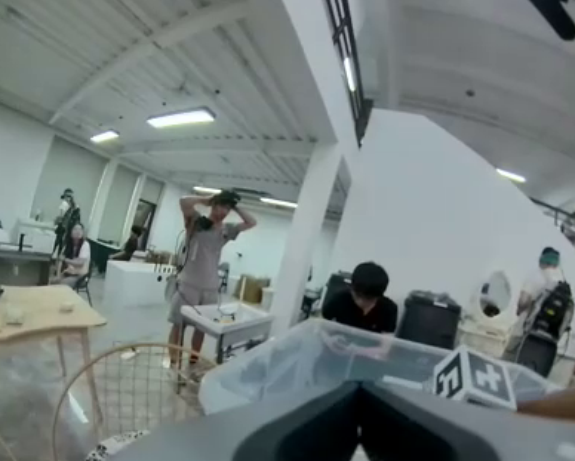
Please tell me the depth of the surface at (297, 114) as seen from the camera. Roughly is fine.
roughly 2.5 meters

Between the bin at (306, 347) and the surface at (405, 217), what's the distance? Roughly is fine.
roughly 2.7 meters

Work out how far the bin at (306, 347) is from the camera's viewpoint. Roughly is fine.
roughly 0.5 meters

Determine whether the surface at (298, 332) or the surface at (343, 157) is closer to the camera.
the surface at (298, 332)

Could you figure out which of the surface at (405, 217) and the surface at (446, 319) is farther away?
the surface at (405, 217)

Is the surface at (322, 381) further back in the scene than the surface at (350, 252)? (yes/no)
no

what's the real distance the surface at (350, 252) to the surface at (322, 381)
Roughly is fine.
roughly 2.4 meters

